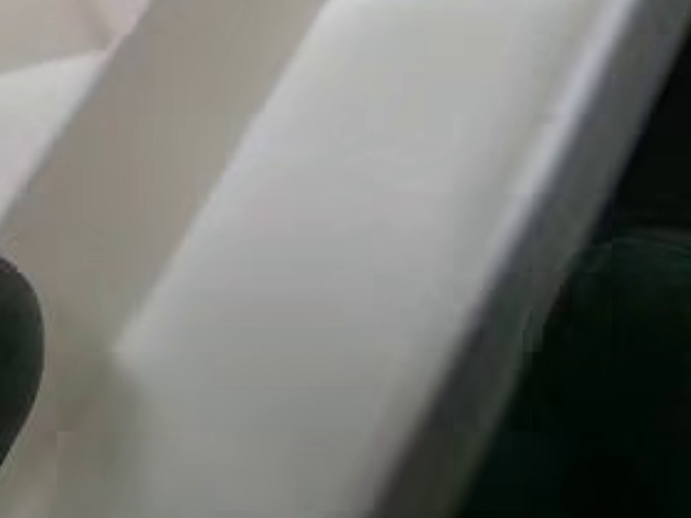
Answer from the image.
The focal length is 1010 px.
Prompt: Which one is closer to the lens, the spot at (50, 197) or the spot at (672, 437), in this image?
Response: spot at (672, 437)

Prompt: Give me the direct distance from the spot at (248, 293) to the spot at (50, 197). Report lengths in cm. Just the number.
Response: 2.8

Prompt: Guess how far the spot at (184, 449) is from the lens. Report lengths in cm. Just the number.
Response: 11.6

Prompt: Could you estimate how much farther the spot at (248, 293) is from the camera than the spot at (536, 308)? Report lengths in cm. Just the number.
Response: 2.1

